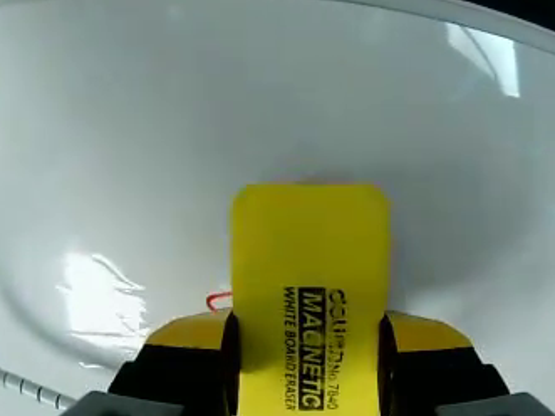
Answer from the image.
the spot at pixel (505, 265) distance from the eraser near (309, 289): 111 millimeters
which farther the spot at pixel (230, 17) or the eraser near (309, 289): the spot at pixel (230, 17)
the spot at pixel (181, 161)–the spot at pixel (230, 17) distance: 68 millimeters
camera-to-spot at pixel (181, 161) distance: 143 millimeters
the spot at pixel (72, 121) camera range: 143 millimeters
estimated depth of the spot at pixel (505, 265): 144 millimeters
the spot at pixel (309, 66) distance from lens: 143 millimeters
